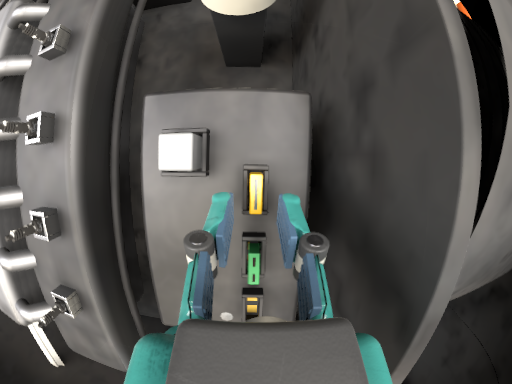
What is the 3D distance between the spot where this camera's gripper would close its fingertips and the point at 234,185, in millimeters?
61

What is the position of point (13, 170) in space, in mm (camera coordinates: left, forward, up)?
(436, 216, 39)

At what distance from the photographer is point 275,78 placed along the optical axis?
47.2 cm

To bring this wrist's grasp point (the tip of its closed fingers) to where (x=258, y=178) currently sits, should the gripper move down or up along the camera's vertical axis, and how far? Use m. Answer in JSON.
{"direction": "up", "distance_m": 0.028}

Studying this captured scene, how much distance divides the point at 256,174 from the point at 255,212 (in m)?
0.027

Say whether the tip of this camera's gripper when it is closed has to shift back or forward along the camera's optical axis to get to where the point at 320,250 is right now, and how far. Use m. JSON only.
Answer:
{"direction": "back", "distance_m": 0.040}

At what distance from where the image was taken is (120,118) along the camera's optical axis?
252 millimetres

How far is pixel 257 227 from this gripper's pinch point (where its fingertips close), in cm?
6.1

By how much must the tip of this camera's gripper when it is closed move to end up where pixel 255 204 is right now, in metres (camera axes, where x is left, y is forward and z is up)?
(0.000, 0.021, 0.009)

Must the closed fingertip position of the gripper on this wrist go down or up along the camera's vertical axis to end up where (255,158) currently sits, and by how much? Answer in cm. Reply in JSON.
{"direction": "up", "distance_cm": 4.7}

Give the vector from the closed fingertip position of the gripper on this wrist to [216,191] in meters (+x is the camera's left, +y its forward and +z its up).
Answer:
(0.034, 0.054, 0.019)

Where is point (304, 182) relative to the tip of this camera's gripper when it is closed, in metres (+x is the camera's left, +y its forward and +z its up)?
(-0.043, 0.054, 0.027)

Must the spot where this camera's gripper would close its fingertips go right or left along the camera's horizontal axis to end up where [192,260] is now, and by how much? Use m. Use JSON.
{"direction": "left", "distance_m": 0.030}

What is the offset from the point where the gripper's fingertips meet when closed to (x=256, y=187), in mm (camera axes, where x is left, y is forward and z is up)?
(0, 19, 21)

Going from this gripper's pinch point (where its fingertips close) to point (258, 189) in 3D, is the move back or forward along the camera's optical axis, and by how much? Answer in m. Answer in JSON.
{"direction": "forward", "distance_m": 0.020}

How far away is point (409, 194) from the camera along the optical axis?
0.108 meters

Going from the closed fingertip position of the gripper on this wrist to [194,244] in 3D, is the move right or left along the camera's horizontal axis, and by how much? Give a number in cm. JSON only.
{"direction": "left", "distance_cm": 2.8}

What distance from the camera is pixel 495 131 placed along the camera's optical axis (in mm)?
138
